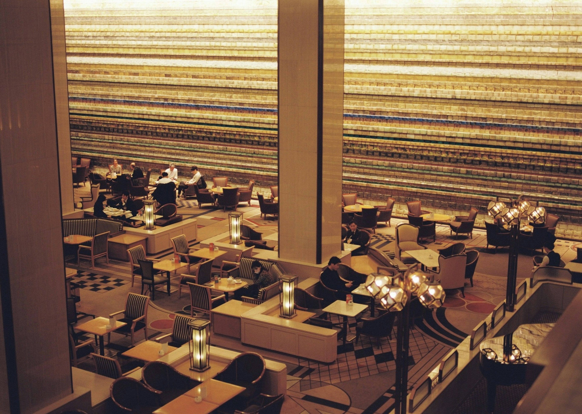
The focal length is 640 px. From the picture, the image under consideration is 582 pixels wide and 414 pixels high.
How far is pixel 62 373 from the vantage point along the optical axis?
232 inches

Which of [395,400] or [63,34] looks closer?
[395,400]

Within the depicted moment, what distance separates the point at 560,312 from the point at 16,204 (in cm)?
802

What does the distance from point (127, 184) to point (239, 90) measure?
387cm

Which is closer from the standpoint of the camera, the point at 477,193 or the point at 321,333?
the point at 321,333

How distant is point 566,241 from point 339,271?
240 inches

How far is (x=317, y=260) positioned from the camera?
384 inches

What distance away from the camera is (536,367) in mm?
1378

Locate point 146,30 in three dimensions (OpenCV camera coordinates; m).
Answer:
(-4.12, -5.05, 18.19)

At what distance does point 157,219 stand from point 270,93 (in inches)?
199

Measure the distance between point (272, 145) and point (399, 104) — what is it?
3.80 meters

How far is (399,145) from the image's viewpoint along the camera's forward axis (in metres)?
14.8

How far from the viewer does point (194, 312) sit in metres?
9.46

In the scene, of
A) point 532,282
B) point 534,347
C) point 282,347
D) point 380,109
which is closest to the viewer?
point 534,347

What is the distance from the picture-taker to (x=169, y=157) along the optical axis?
18.9 metres

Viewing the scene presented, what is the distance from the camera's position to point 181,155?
61.0 ft

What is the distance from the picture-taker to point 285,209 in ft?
32.4

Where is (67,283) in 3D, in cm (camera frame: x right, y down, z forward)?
(-342, 116, 973)

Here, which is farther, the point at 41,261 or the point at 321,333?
the point at 321,333

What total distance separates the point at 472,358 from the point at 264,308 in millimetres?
2819

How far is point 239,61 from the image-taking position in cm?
1683

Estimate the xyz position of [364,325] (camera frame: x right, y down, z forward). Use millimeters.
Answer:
(931, 1504, 8094)

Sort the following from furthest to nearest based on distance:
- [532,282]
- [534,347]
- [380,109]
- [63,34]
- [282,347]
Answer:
[380,109], [63,34], [532,282], [282,347], [534,347]
